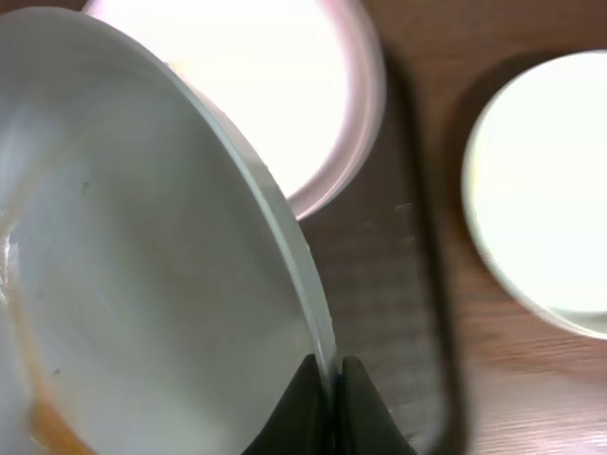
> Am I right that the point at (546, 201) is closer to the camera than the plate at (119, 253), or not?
nope
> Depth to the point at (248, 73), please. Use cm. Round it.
29 centimetres
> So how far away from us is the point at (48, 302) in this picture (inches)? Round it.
6 inches
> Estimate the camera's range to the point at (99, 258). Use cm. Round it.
14 centimetres
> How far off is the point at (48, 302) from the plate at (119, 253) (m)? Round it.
0.05 metres
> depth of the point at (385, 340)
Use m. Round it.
0.26 metres
